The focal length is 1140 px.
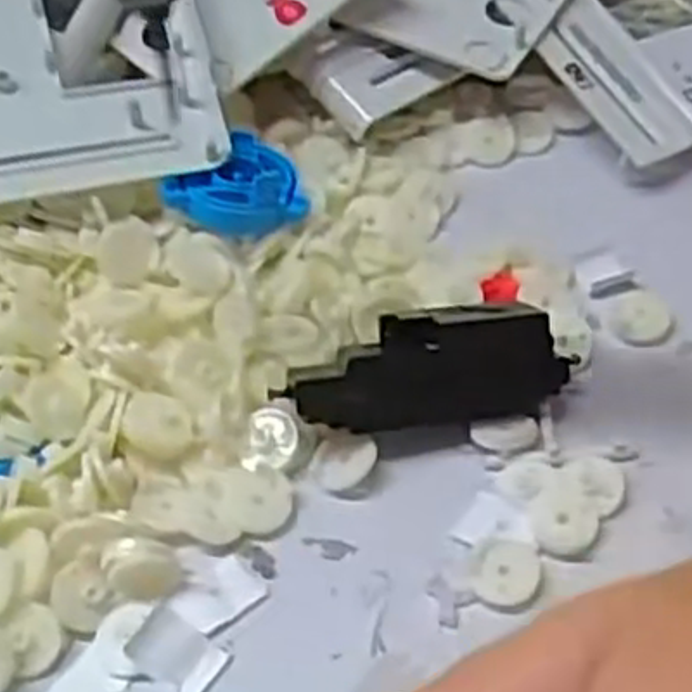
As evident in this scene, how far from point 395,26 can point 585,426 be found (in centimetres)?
20.6

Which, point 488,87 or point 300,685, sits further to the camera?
point 488,87

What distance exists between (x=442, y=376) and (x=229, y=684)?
12.2 centimetres

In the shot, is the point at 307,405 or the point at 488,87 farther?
the point at 488,87

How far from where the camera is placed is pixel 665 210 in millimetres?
488

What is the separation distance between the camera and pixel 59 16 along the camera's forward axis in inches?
18.64

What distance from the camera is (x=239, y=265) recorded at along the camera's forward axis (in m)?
0.443

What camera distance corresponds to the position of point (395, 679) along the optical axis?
0.332m

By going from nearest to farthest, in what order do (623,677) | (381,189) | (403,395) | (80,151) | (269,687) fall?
1. (623,677)
2. (269,687)
3. (403,395)
4. (80,151)
5. (381,189)

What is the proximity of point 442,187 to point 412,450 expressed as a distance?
0.140 meters

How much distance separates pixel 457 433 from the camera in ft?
1.331

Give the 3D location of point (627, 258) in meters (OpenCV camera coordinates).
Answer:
(0.116, -0.036, 0.466)

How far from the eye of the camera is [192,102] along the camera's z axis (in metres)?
0.460

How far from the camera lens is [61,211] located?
1.492 ft

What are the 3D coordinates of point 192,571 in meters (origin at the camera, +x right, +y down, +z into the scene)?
(-0.050, 0.074, 0.377)

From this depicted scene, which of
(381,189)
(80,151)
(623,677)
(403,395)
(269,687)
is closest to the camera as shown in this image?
(623,677)

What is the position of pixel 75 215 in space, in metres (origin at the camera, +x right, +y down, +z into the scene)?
(-0.105, -0.051, 0.454)

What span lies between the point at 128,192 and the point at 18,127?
0.048 meters

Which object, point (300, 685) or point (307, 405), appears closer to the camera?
point (300, 685)

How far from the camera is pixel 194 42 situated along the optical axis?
18.78 inches

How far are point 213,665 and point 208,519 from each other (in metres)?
0.051

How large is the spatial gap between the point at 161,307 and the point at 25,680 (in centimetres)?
14.2

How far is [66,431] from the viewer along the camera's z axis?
0.403m
